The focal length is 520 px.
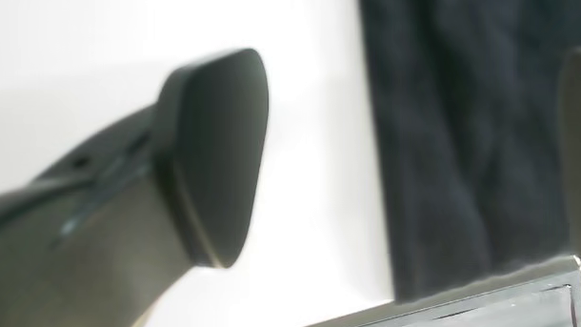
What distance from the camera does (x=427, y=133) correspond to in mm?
134

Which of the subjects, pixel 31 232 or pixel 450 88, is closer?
pixel 31 232

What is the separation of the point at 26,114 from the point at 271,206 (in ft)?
0.217

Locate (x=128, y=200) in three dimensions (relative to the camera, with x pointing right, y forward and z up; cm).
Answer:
(-2.1, 7.9, -0.5)

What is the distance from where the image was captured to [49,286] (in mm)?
71

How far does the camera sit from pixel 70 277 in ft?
0.239

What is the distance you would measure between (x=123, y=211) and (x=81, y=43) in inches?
3.05

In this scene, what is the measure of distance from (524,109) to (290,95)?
62mm

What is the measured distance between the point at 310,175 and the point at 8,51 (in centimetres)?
7.9

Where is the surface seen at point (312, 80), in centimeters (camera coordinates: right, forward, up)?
(0.6, 13.4, 2.1)

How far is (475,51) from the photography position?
0.121 meters

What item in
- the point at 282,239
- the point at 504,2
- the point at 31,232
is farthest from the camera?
the point at 282,239

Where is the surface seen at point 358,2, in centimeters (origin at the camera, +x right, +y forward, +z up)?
(1.6, 12.1, 3.8)

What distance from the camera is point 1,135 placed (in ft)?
0.519

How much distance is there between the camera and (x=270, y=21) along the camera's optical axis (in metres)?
0.128

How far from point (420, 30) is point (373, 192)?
4.8 cm

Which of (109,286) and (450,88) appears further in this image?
(450,88)

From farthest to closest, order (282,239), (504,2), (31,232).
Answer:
(282,239) > (504,2) > (31,232)

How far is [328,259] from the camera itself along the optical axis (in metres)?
0.160

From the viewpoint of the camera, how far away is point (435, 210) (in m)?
0.146

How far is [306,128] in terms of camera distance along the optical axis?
14.1 centimetres

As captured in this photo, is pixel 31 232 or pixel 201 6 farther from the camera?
pixel 201 6
